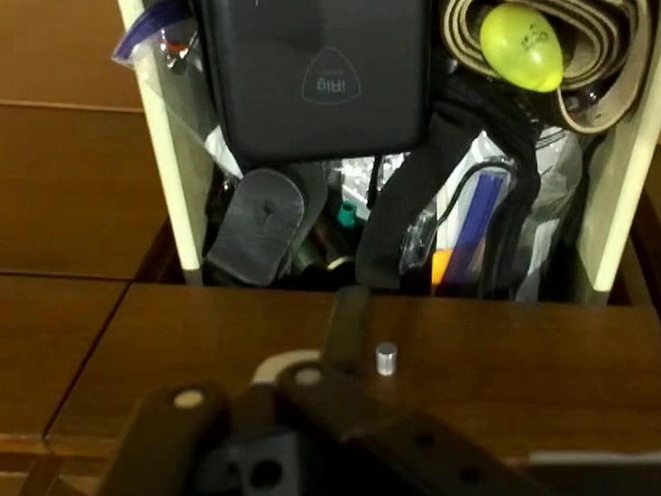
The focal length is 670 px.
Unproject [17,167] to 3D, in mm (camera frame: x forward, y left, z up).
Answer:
(602, 259, 68)

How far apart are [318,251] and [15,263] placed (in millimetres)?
209

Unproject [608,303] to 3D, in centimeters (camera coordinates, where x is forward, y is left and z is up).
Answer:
(47.8, -20.8, -4.2)

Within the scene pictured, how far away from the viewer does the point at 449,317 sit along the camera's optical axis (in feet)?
1.485

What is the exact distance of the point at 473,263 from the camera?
0.473 m

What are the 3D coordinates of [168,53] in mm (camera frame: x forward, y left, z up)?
(412, 94, 116)

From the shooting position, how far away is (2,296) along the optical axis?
1.570 ft

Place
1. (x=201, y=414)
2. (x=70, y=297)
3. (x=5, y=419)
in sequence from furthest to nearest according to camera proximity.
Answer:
(x=70, y=297) → (x=5, y=419) → (x=201, y=414)

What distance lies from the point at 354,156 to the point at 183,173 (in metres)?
0.112

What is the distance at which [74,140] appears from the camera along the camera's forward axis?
63.1 centimetres

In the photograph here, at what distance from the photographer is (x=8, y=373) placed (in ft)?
1.397

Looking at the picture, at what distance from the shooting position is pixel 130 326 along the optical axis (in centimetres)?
45.2

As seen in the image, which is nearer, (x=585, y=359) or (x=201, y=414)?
(x=201, y=414)

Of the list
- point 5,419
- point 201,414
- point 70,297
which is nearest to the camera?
point 201,414

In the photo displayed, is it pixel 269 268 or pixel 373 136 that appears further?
pixel 269 268

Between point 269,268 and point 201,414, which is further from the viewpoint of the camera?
point 269,268

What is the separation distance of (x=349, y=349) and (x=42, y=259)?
428mm

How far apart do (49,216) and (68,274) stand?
0.252ft

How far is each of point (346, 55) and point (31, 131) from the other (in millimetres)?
376

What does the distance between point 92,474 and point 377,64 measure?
0.285 metres

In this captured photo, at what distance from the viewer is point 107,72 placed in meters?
0.735

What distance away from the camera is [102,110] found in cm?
67.3

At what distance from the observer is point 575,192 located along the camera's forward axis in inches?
18.45
